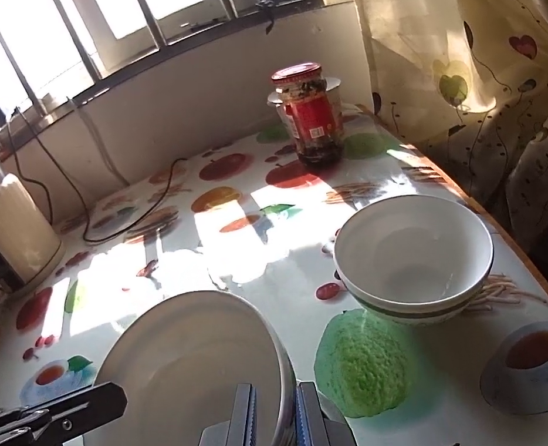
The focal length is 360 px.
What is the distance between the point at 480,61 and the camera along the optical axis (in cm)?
46.2

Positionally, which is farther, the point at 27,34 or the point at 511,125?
the point at 27,34

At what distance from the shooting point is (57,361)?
13.31 inches

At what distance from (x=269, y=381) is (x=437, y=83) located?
517mm

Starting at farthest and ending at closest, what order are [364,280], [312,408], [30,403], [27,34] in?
1. [27,34]
2. [30,403]
3. [364,280]
4. [312,408]

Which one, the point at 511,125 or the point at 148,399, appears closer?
the point at 148,399

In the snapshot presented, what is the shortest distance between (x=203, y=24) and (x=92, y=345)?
0.58m

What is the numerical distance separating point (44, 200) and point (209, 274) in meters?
0.54

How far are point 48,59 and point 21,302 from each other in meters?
0.47

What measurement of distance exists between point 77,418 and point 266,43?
25.44 inches

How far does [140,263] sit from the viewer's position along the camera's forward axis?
43.6cm

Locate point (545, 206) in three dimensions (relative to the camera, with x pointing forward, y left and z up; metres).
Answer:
(0.442, -0.414, 0.050)

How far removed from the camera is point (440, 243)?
251 mm

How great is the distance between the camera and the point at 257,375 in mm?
138

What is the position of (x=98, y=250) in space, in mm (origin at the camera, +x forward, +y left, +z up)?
(511, 269, -33)

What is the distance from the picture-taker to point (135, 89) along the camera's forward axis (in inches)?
24.42

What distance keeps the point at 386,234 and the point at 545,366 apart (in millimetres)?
155

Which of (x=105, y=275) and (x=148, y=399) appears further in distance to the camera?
(x=105, y=275)

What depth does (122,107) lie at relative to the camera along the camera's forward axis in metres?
0.63

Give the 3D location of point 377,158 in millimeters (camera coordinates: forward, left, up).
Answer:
(457, -134, 88)

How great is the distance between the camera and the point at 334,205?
398mm

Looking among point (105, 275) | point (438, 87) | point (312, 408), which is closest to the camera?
point (312, 408)

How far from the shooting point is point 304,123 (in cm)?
45.0
